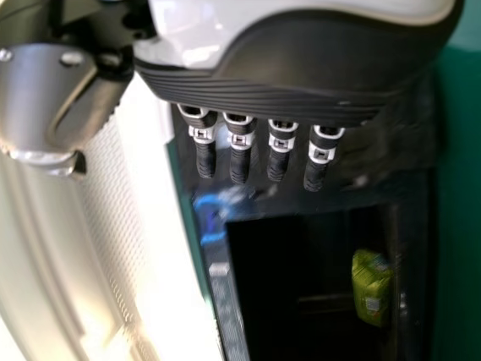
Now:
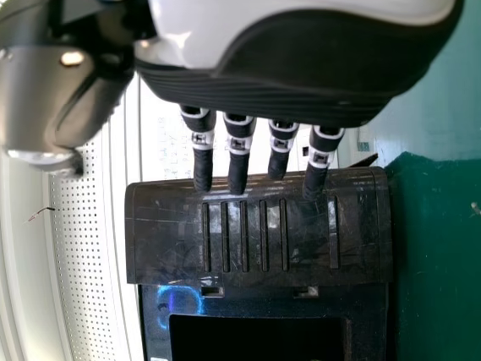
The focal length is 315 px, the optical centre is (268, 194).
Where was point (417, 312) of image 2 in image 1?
[461, 193]
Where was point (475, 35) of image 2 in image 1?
out of view
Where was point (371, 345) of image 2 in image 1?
[416, 229]
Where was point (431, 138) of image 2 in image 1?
[472, 28]
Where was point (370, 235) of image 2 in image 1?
[413, 123]
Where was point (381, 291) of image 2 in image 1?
[423, 177]
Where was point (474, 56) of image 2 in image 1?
out of view
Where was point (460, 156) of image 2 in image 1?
out of view
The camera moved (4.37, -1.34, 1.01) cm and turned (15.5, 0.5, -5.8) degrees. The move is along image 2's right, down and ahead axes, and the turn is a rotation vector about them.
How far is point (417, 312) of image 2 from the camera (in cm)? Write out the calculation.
Match in image 1: (461, 193)
Lens distortion: too large to triangulate
Depth by eye ~ 23.4 cm
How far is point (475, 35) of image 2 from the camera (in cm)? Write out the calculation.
Match in image 1: out of view, so can't triangulate
Depth by eye ~ 12.3 cm
